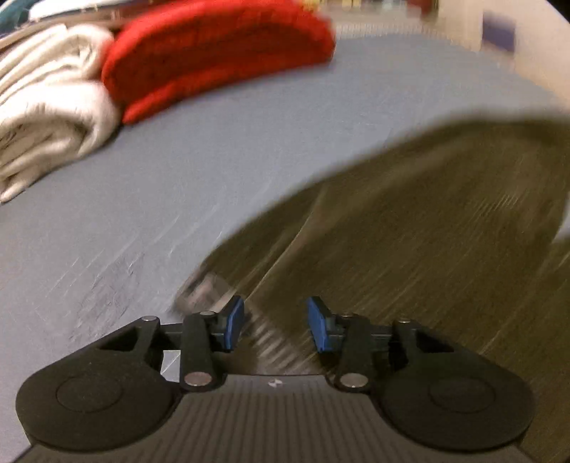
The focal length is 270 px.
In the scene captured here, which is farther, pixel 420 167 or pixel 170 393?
pixel 420 167

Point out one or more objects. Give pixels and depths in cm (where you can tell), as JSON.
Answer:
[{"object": "olive-brown corduroy pants", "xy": [427, 228], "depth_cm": 20.9}, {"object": "folded red blanket", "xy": [221, 53], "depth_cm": 48.7}, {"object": "grey quilted bed", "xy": [213, 150], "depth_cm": 38.1}, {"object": "rolled white blanket", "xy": [46, 118]}]

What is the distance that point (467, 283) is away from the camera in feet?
0.563

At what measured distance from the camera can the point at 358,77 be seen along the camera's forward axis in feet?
1.661

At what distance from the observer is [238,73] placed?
0.543 meters

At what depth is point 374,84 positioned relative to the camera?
0.466 meters

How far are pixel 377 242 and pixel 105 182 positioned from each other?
453 millimetres

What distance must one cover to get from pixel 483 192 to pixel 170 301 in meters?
0.336

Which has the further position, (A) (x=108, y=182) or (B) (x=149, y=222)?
(A) (x=108, y=182)

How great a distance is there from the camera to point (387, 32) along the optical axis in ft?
3.062

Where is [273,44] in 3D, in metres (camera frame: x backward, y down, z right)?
(-0.499, -0.467, -0.016)

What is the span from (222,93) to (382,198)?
20.03 inches

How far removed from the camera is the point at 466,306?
161mm

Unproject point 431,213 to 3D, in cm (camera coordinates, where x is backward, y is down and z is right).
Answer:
(-21.8, -2.7, 14.1)

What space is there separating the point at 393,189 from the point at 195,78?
0.539 meters

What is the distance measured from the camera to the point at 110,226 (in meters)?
0.314

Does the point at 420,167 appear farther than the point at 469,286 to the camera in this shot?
Yes

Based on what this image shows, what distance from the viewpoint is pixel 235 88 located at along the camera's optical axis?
560 mm
